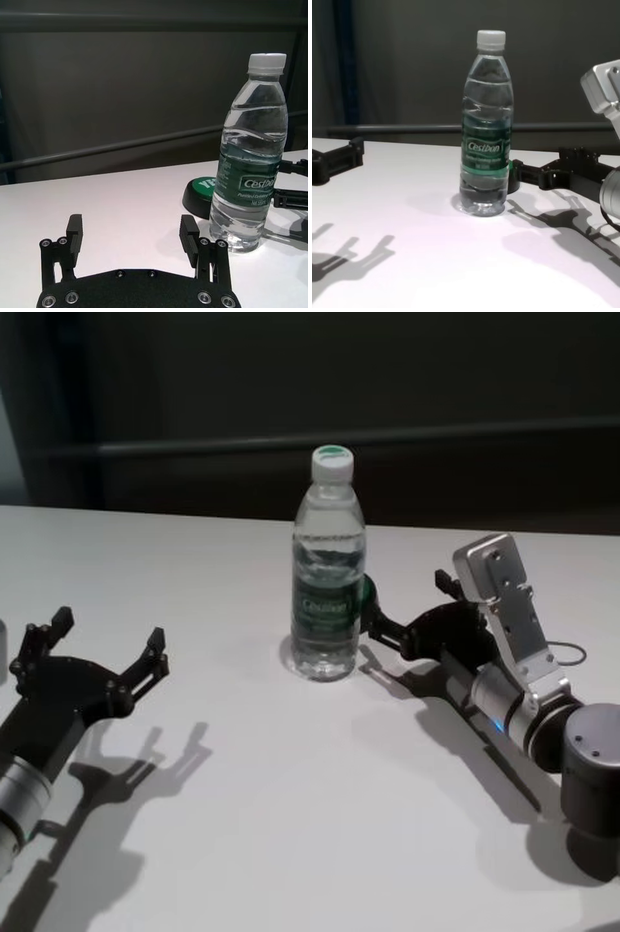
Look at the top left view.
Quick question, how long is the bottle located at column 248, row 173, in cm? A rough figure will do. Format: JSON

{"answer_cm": 24}

